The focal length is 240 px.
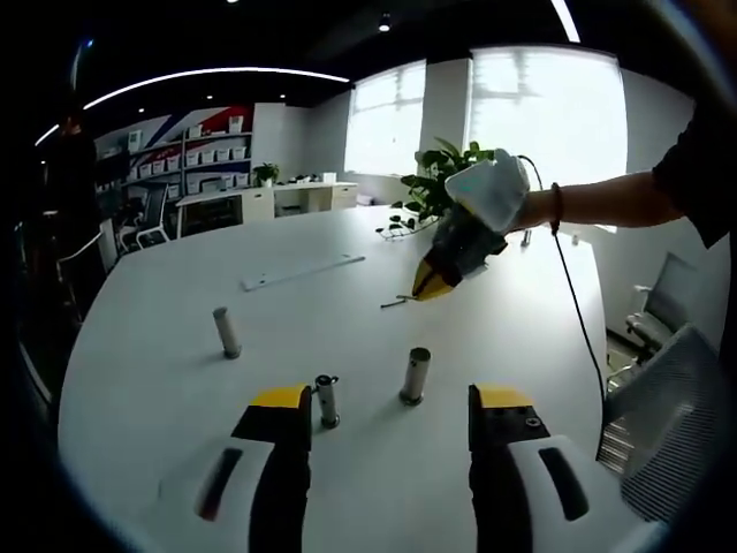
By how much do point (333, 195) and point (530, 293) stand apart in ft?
10.21

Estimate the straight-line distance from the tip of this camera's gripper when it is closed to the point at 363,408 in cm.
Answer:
13.1

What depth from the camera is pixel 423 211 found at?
77.5cm

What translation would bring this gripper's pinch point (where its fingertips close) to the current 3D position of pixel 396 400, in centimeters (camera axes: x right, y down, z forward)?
(0.9, 6.7, 12.0)

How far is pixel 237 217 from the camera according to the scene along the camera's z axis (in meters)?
2.69

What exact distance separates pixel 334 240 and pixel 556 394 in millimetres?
670

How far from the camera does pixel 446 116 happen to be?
93.02 inches

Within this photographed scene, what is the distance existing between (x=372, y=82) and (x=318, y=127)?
6.094 feet

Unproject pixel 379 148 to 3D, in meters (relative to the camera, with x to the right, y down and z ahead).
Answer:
(-0.086, -2.086, 3.427)

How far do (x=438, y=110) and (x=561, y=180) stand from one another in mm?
1680

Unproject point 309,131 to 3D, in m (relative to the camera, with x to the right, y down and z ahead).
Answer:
(-1.796, -3.537, 4.807)

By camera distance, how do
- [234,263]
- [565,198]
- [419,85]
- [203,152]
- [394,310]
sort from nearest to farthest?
[565,198] < [394,310] < [234,263] < [419,85] < [203,152]

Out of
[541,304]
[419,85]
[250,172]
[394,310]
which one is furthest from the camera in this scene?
[250,172]

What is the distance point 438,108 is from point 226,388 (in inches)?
127.44

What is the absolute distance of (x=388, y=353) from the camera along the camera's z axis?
0.30 metres

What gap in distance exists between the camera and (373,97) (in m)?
3.24

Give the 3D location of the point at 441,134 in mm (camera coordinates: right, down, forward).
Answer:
(677, -1755, 2484)

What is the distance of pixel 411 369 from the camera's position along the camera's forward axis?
0.21 m

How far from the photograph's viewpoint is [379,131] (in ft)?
11.00

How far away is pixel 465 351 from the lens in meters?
0.31

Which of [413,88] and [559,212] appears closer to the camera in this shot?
[559,212]

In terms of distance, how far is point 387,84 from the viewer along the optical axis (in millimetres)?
2956

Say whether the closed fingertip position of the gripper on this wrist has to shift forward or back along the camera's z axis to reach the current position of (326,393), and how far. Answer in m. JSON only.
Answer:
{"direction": "forward", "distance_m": 0.060}

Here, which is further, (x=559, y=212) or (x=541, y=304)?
(x=541, y=304)

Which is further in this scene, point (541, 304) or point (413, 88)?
point (413, 88)

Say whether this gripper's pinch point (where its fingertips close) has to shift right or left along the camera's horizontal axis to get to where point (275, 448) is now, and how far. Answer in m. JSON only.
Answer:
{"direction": "left", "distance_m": 0.038}

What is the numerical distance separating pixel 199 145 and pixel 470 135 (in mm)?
5010
